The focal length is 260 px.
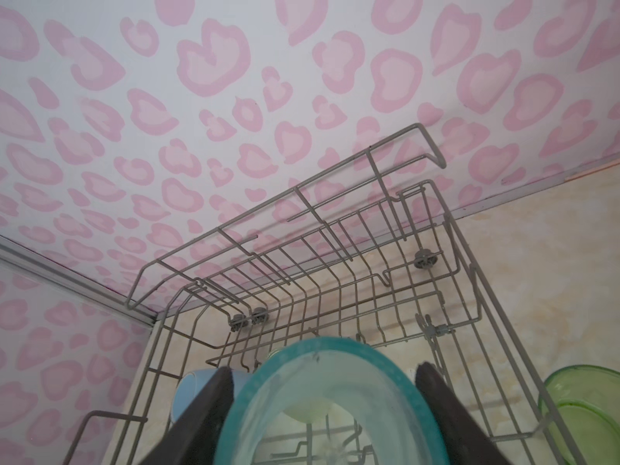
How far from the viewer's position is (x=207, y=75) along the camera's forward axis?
0.343m

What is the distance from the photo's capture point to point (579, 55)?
304 mm

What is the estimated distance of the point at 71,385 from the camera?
60.3 cm

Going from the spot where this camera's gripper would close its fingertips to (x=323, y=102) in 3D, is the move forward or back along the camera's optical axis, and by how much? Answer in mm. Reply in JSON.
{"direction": "forward", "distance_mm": 264}

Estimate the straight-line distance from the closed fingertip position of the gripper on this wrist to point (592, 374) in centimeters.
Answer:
28.0

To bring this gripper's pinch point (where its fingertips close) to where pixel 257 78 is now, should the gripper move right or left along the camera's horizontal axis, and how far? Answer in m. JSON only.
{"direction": "left", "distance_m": 0.070}

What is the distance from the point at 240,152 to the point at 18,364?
0.612m

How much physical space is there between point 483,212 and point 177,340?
70.4cm

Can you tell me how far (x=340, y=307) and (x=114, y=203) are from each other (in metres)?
0.446

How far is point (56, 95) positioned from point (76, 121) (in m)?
0.033

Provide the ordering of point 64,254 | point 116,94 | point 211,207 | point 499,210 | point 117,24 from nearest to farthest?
1. point 117,24
2. point 116,94
3. point 499,210
4. point 211,207
5. point 64,254

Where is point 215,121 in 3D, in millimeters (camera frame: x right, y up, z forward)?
(-136, 150, 383)

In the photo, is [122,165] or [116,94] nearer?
[116,94]

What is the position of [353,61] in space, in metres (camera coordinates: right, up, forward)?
(0.055, 0.200, 0.323)

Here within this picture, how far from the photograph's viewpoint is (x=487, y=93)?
340 mm

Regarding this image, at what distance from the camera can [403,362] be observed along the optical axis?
1.184ft

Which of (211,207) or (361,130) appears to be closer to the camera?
(361,130)

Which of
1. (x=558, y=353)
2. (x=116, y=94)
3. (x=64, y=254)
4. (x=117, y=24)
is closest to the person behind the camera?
(x=558, y=353)

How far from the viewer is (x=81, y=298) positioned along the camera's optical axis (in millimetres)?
662

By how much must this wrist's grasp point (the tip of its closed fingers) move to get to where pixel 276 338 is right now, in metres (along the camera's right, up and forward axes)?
(-0.064, -0.132, 0.389)

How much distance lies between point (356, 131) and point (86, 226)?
0.547 metres

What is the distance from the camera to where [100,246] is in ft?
1.896

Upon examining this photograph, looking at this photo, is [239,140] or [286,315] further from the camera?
[286,315]

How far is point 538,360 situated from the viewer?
29.3 centimetres

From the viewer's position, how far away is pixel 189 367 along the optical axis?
1.867ft

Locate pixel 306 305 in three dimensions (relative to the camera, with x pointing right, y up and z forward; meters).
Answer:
(-0.005, -0.131, 0.493)

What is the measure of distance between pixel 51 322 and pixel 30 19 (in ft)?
1.873
